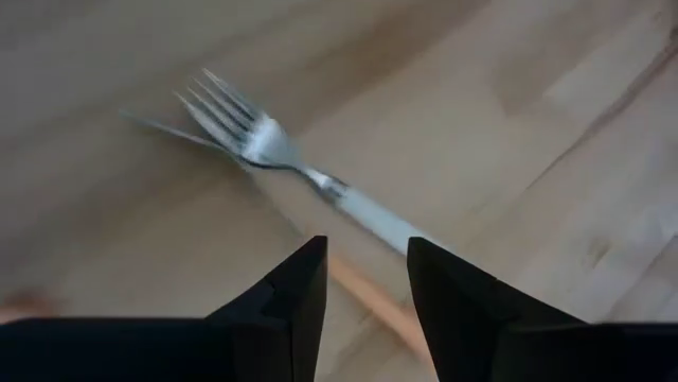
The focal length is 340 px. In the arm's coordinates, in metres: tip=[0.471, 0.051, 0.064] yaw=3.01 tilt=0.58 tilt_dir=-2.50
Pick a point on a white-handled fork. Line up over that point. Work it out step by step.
White-handled fork: pixel (307, 175)
Where the gripper would land: (304, 238)
Error right in the picture ≈ 0.000 m
Error up in the picture ≈ 0.031 m
Picture right, in the arm's axes = (cos(yaw), sin(yaw)) = (cos(3.01), sin(3.01)) = (-0.991, 0.131)
Picture up, in the arm's axes = (-sin(yaw), cos(yaw)) = (-0.131, -0.991)
Move = error right · picture right + error up · picture up = 0.000 · (-0.991, 0.131) + 0.031 · (-0.131, -0.991) = (-0.004, -0.031) m
Goal = tip + move = (0.471, 0.051) + (-0.004, -0.031) = (0.467, 0.020) m
Distance to move = √((-0.004)² + (-0.031)²) = 0.031 m
Lined up already (within 0.02 m)? 0.031 ≥ 0.02, so no
